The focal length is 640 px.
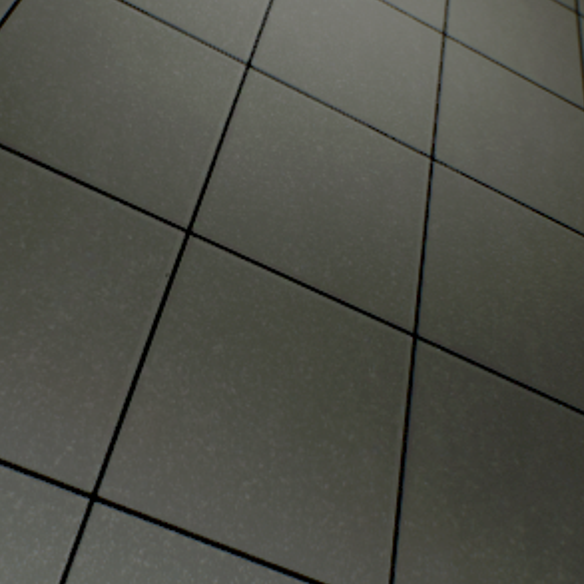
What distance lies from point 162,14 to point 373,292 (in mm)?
778

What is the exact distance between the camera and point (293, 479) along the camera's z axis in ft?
3.54

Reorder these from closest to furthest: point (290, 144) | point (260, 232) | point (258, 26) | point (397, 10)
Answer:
point (260, 232)
point (290, 144)
point (258, 26)
point (397, 10)

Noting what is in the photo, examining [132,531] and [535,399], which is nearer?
[132,531]

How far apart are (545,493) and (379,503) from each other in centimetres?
37

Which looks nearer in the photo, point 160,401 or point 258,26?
point 160,401

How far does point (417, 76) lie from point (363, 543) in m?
1.18

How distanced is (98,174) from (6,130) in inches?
7.2

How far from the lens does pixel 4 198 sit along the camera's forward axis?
1.03 m

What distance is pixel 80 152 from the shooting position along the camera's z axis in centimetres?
114

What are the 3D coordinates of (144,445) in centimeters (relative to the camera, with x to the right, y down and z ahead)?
(-23, 24, 98)

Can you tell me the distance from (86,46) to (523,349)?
1123 mm

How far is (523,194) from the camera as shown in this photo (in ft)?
5.60

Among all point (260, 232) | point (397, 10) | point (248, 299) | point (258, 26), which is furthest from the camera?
point (397, 10)

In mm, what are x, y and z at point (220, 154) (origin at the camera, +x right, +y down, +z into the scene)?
(-155, -287, 1298)

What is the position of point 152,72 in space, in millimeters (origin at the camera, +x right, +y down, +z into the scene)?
(-302, -469, 1305)

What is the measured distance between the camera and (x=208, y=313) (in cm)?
113

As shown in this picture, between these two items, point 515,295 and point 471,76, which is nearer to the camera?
point 515,295

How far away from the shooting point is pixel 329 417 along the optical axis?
3.81 feet

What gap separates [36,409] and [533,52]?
1822mm

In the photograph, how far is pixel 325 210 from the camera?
1.37 meters

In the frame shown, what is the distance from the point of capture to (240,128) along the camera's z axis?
4.45ft

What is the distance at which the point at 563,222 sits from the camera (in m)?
1.73
